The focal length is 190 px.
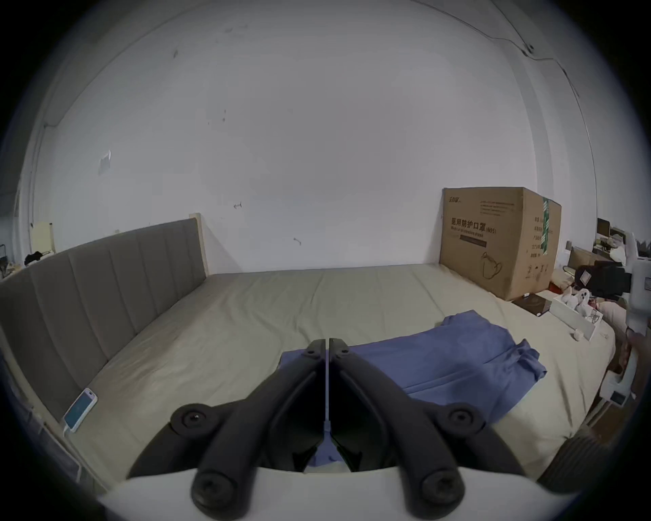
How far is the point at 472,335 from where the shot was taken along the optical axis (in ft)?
1.434

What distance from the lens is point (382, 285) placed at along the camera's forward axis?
84.4 centimetres

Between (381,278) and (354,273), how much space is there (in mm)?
154

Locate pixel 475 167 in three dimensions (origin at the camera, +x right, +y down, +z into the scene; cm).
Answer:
(107.6, -67.6, 100.3)

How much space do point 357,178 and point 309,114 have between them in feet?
1.546

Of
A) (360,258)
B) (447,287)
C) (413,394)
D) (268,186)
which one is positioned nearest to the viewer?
(413,394)

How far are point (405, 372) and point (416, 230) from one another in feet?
3.113

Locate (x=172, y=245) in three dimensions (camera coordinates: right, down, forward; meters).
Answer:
(-0.715, -0.076, 0.713)

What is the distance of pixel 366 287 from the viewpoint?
0.833 metres

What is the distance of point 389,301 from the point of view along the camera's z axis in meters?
0.696

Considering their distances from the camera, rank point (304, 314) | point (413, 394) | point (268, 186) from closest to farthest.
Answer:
point (413, 394) < point (304, 314) < point (268, 186)

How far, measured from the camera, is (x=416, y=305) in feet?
2.141

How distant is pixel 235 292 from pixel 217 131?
0.942 meters

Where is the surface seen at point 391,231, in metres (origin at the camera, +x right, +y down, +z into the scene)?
(0.389, -0.176, 1.100)

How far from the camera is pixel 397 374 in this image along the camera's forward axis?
0.360 meters

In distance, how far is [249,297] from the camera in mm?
755

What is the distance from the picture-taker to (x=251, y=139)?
0.892 metres

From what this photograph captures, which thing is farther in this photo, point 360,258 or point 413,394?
point 360,258

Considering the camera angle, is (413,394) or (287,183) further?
(287,183)

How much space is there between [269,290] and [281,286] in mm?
67

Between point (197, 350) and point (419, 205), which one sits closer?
point (197, 350)

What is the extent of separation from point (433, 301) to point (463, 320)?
0.174 meters

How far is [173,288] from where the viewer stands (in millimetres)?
690
